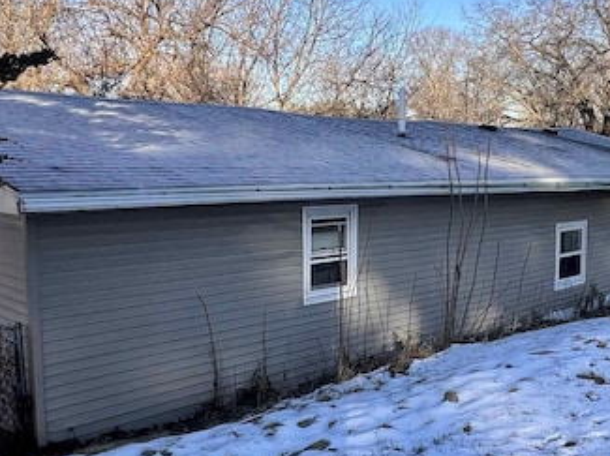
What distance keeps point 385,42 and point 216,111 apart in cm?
1909

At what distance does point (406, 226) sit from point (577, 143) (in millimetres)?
7759

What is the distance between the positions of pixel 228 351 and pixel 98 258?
1.72 metres

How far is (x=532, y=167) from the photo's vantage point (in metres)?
11.0

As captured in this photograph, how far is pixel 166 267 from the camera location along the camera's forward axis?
282 inches

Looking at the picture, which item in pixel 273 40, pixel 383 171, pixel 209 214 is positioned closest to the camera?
pixel 209 214

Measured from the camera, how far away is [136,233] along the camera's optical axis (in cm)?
694

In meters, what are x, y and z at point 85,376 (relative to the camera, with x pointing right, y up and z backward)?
(-1.93, -1.32, -6.75)

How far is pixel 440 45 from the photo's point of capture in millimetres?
37879

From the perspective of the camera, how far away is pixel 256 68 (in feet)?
89.5

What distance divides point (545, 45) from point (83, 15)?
67.4ft

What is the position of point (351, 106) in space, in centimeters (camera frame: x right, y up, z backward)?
(188, 475, -2887)

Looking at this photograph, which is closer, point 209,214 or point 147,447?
point 147,447

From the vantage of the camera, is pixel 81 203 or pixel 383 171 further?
pixel 383 171

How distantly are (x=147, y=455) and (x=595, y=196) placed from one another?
9.23 meters

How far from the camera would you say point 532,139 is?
14.4m

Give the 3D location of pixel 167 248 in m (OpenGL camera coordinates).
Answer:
(-1.28, -0.20, -7.17)

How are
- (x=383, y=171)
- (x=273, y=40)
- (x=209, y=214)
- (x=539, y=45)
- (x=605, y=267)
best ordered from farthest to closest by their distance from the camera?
1. (x=539, y=45)
2. (x=273, y=40)
3. (x=605, y=267)
4. (x=383, y=171)
5. (x=209, y=214)

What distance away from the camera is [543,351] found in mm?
6985

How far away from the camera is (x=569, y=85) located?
33.4 meters

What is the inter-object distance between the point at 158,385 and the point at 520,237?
600cm

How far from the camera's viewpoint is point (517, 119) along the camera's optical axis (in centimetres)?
3626

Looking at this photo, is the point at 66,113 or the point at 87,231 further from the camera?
the point at 66,113
